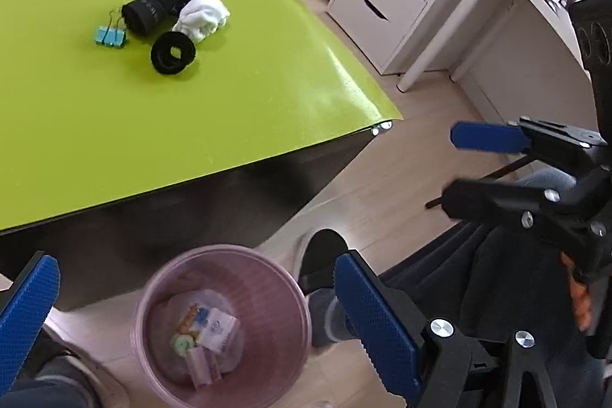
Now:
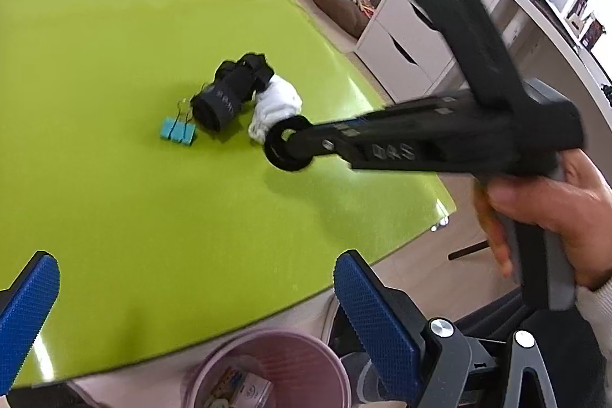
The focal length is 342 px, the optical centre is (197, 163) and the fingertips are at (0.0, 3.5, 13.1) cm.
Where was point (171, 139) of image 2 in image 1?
[104, 43]
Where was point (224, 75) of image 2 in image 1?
out of view
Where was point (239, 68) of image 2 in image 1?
out of view
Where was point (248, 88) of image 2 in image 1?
[175, 2]
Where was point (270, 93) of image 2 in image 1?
[192, 1]
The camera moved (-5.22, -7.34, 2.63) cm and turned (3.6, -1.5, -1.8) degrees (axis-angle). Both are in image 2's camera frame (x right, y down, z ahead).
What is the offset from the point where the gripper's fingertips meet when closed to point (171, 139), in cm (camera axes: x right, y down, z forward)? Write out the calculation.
In image 1: (104, 43)
Lens distortion: too large to triangulate
Depth by eye ≈ 27.2 cm
Right of the camera = (x - centre x) × depth / focal length = (171 - 197) × 27.2 / 342 = -2.1 cm
Down from the camera = (y - centre y) × depth / focal length = (139 - 163) × 27.2 / 342 = -1.9 cm
Offset = (right, down, depth) - fingertips = (-2.1, -1.9, 27.2) - (0.0, 3.5, 13.1) = (-2.1, -5.4, 14.1) cm
Would the fingertips close on that exact spot? no
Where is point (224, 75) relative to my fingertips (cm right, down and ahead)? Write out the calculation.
In image 1: out of view, so can't triangulate
Depth by eye ≈ 28.4 cm
Right of the camera ≈ 2.3 cm
Down from the camera ≈ -7.5 cm
Offset = (right, down, depth) - fingertips = (2.3, -7.5, 28.4) - (0.0, 3.5, 13.1) = (2.3, -11.0, 15.3) cm
Would the fingertips close on that exact spot? no
